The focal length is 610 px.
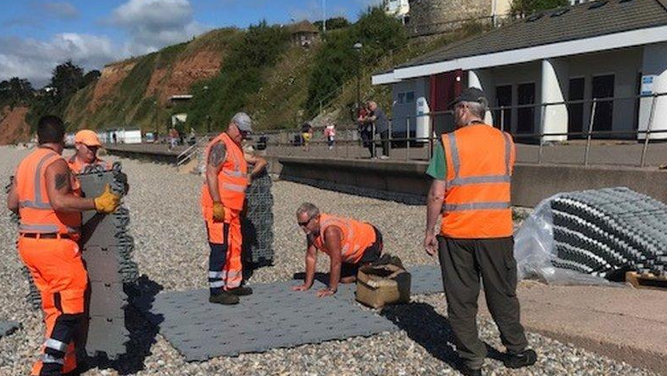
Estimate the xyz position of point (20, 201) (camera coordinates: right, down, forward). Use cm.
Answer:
(-204, 9, 395)

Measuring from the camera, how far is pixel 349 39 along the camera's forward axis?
53597mm

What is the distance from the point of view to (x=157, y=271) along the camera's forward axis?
8.13 m

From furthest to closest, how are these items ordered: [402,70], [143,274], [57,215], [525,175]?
[402,70] → [525,175] → [143,274] → [57,215]

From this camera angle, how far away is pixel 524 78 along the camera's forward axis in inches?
847

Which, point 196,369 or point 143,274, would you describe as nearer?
point 196,369

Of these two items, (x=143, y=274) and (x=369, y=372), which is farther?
(x=143, y=274)

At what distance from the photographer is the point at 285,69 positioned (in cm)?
6957

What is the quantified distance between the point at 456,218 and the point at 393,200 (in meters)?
10.7

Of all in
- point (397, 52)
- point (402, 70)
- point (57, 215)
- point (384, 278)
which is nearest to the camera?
point (57, 215)

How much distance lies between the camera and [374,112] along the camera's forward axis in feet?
56.3

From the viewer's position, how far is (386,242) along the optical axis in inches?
386

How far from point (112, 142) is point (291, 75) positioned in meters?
24.0

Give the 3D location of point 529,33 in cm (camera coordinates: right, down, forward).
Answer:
(684, -540, 2172)

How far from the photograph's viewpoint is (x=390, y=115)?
34.0m

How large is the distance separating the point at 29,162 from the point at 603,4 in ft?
72.0

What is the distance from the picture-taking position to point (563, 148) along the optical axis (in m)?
15.7

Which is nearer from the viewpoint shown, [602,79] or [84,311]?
[84,311]

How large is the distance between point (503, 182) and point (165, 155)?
36.9 m

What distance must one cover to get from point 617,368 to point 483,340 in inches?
39.5

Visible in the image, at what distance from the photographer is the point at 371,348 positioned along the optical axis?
4.90 m

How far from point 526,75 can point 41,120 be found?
1954 cm

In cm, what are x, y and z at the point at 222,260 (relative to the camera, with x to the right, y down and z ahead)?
(-110, 72, 605)
